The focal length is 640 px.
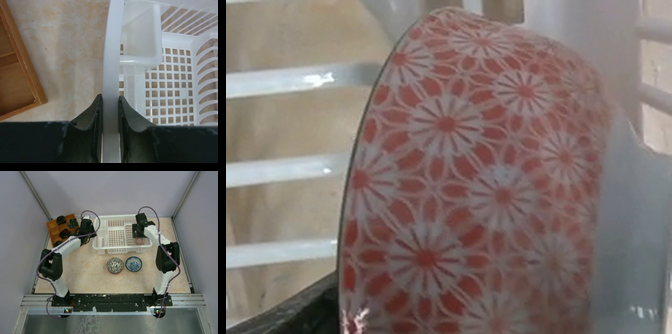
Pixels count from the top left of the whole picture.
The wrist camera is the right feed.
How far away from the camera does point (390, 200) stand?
10.9 cm

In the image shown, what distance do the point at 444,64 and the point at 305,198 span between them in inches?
5.15

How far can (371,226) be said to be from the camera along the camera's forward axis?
10.8cm

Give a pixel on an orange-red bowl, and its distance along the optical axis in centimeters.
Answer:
[474,233], 10.7 centimeters

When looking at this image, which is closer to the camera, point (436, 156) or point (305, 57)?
point (436, 156)

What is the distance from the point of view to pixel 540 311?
108 mm

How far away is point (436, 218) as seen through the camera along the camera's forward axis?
107 millimetres

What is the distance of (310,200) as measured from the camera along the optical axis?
23.8cm

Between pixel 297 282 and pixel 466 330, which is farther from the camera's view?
pixel 297 282

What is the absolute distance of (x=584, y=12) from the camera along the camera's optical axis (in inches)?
8.16

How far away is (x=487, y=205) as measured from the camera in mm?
108

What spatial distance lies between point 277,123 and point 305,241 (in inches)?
1.71

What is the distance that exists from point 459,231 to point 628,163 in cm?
3.9

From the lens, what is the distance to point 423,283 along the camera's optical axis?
106mm

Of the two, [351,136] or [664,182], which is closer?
[664,182]

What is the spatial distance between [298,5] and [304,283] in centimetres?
10.1

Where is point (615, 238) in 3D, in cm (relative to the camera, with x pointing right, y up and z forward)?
(3.1, -1.3, 11.7)

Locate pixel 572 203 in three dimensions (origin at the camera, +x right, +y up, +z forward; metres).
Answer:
(0.022, -0.007, 0.111)
